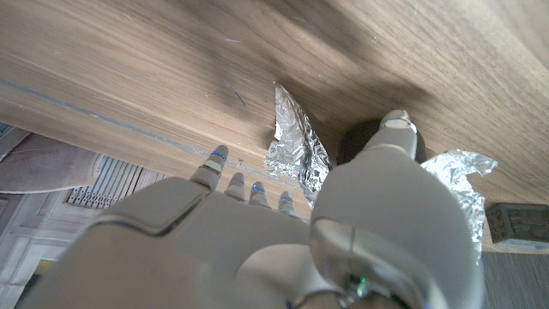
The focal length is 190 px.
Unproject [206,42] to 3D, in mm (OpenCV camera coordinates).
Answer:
(-63, -96, 167)

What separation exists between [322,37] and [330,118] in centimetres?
8.9

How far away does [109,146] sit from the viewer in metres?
0.454

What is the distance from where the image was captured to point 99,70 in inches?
8.95

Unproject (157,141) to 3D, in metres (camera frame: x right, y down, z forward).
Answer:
(-0.235, -0.036, 0.372)

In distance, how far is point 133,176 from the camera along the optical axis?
552 mm

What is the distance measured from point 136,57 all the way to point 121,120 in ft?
0.586

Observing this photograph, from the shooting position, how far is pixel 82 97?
286mm

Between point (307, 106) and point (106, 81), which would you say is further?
point (106, 81)

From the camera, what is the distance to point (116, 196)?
526mm

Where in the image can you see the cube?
(519, 225)

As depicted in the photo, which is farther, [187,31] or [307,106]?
[307,106]

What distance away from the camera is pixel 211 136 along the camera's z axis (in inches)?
12.37

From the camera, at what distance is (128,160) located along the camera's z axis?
525mm

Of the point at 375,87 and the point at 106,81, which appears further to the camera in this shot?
the point at 106,81

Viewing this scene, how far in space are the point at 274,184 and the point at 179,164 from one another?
236 millimetres

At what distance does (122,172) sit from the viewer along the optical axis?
1.790 ft

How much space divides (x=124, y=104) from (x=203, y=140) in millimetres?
117
